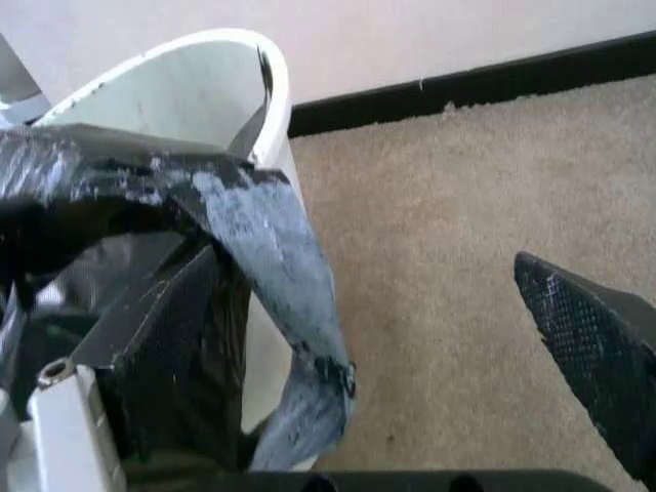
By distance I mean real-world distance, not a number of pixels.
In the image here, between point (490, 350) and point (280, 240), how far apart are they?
1.064ft

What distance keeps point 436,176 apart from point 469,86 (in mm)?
149

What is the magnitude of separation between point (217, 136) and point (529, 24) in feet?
1.578

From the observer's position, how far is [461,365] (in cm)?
36.2

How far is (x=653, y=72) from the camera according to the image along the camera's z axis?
502 mm

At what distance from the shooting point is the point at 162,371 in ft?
0.273

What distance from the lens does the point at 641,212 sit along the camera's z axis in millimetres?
397

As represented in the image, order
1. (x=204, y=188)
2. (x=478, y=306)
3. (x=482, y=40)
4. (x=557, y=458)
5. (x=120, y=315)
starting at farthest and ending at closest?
(x=482, y=40)
(x=478, y=306)
(x=557, y=458)
(x=204, y=188)
(x=120, y=315)

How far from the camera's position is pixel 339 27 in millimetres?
549

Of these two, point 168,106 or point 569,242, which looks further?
point 569,242

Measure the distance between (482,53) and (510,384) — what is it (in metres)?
0.400

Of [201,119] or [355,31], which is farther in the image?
[355,31]

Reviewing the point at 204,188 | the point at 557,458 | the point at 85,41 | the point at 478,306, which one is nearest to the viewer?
the point at 204,188

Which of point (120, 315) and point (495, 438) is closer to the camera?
point (120, 315)

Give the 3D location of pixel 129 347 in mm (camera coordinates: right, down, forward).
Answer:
(-43, 17, 72)

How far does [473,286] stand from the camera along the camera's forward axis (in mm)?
408

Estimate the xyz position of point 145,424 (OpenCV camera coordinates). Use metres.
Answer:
(-0.041, 0.031, 0.076)

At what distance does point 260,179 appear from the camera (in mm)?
122

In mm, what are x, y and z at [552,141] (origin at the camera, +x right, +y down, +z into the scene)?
(343, -118, 491)

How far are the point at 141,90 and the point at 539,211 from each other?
1.580 feet

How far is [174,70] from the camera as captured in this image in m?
0.306

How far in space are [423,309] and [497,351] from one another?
3.45 inches

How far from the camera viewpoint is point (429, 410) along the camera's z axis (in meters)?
0.346
